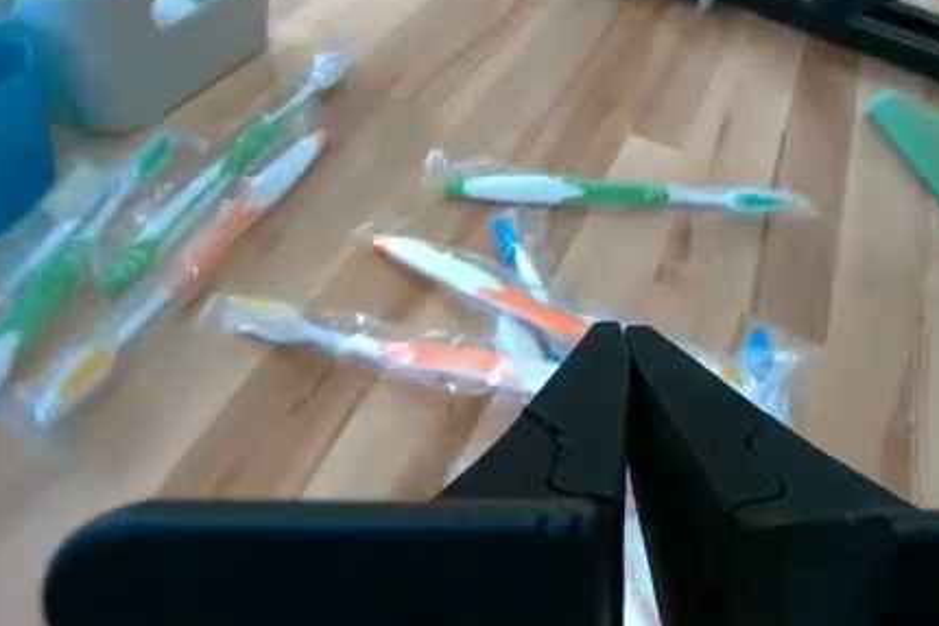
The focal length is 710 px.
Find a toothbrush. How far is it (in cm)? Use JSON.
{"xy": [75, 378], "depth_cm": 25.7}
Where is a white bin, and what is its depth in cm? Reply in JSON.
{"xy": [134, 59], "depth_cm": 32.3}
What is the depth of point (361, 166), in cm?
36.2
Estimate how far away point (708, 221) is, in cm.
38.5
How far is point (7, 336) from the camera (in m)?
0.257
